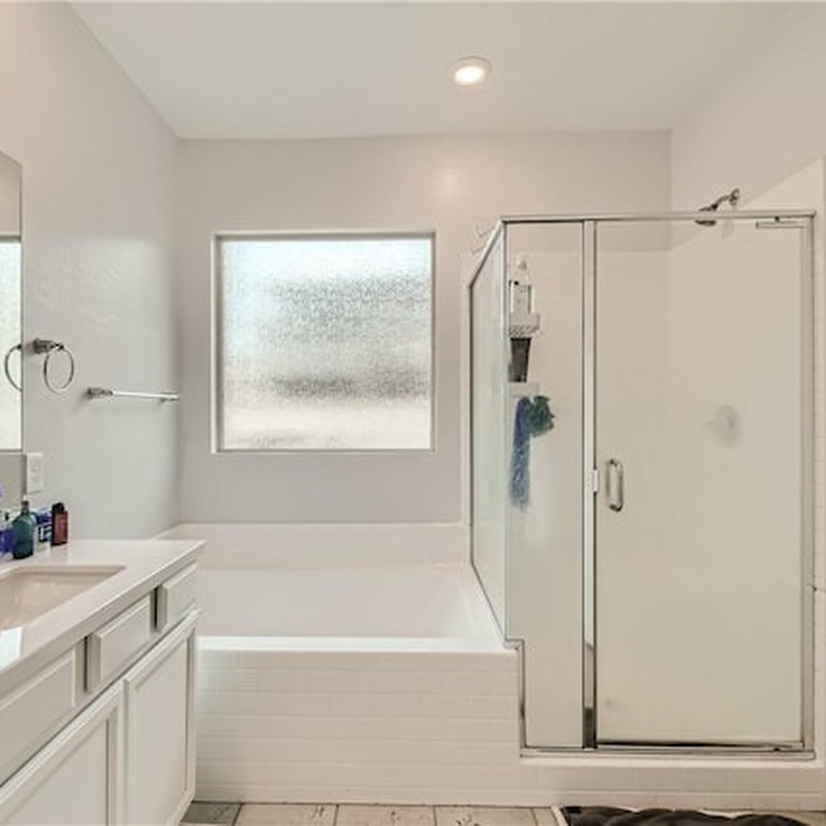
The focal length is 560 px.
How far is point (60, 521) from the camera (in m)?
1.751
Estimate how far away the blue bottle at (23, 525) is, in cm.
158.2
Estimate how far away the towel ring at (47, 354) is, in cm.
183.9
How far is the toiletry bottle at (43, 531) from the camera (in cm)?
168.4
